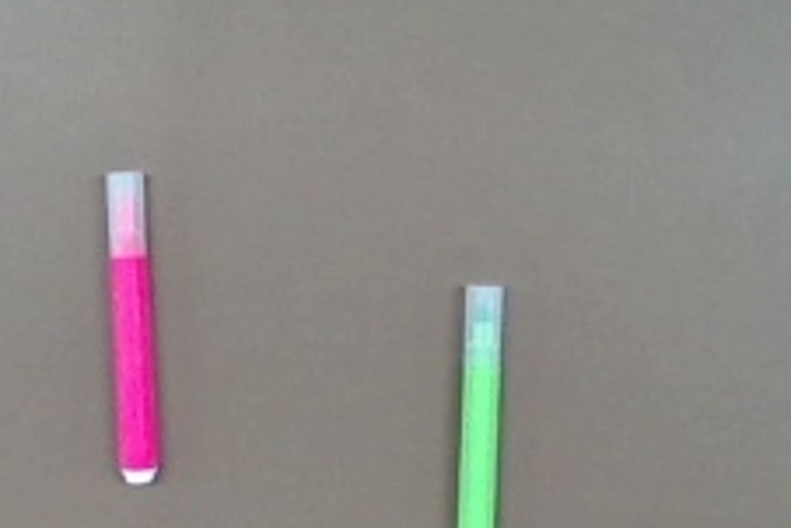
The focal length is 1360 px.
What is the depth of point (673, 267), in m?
0.577
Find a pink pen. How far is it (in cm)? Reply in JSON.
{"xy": [127, 187], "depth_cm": 57.3}
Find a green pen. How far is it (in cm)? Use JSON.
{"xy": [484, 302], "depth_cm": 57.7}
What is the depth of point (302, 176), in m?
0.575
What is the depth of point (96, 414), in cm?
59.0
